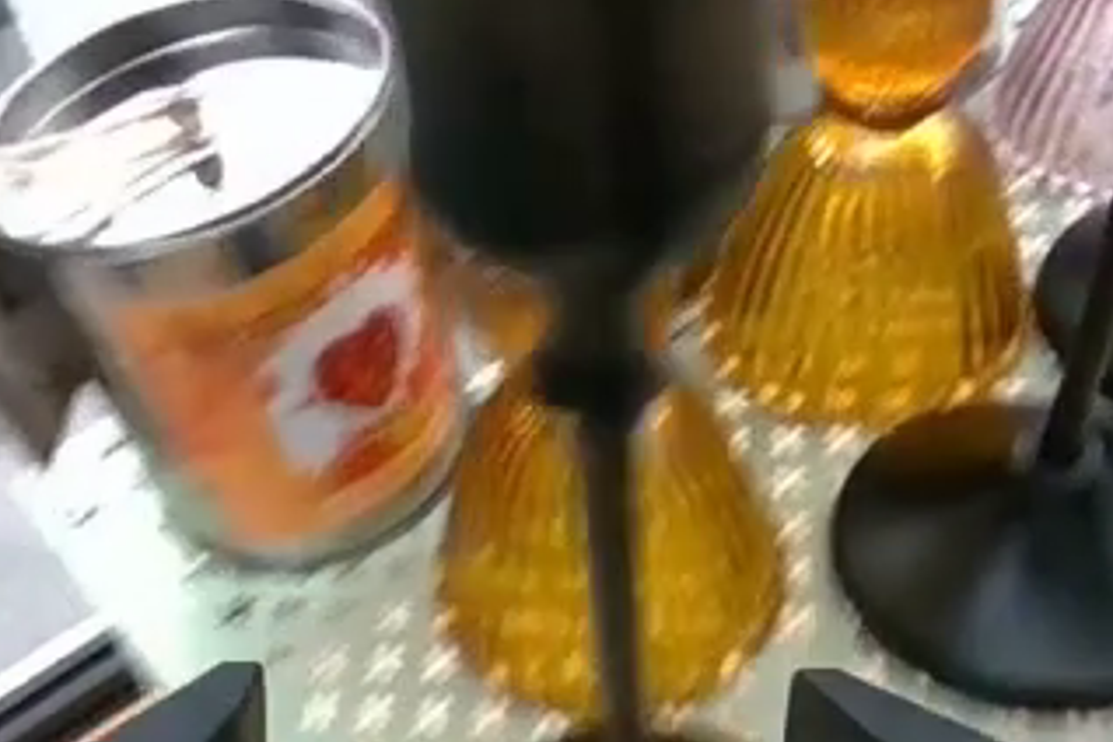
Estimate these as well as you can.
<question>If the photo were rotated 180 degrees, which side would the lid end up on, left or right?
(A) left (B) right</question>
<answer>B</answer>
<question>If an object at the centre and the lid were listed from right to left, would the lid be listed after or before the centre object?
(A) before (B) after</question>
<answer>B</answer>
